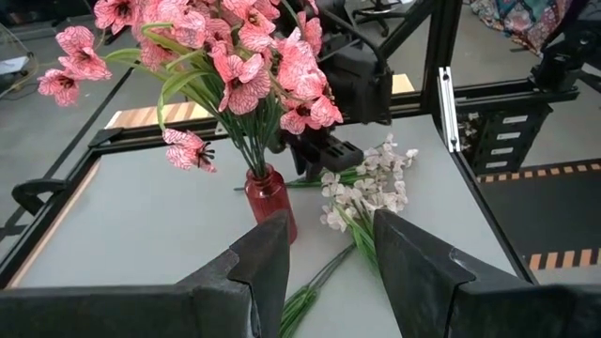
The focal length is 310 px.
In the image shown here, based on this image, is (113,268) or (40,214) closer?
(113,268)

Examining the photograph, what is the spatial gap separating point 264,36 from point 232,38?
0.02 metres

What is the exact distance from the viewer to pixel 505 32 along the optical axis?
2.73 metres

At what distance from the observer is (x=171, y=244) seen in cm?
47.5

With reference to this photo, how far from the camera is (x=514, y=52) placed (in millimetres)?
2467

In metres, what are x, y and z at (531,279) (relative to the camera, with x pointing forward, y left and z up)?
(0.364, -0.276, -0.130)

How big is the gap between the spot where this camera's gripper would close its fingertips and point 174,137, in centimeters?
10.4

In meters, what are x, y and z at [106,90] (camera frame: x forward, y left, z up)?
(2.929, 1.913, 0.792)

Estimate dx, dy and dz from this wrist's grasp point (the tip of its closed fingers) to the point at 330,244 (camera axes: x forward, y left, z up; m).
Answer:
(0.328, -0.028, -0.085)

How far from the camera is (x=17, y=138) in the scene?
250.2 centimetres

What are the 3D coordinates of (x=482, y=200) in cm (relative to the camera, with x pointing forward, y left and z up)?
(45.0, -26.6, -4.2)

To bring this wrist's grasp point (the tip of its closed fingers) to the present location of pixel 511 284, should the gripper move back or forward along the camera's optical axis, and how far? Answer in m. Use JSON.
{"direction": "back", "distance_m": 0.052}

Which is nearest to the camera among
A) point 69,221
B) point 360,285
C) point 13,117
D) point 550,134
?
point 360,285

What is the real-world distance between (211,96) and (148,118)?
64.2cm

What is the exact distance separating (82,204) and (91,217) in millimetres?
50

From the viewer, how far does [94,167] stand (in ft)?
2.10

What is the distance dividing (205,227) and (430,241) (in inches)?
18.09

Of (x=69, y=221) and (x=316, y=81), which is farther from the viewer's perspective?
(x=69, y=221)

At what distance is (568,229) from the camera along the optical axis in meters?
1.27

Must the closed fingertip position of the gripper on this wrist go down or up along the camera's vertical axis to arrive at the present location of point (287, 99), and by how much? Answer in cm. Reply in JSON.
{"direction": "up", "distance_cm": 6.1}

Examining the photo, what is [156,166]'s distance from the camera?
61.5 centimetres

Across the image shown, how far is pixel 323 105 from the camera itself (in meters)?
0.17

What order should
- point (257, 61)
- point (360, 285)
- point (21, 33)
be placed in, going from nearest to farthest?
point (257, 61)
point (360, 285)
point (21, 33)

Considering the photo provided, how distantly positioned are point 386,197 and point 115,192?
0.50 metres

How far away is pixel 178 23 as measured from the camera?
152 mm

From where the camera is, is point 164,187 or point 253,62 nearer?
point 253,62

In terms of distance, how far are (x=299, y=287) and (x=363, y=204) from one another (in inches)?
5.69
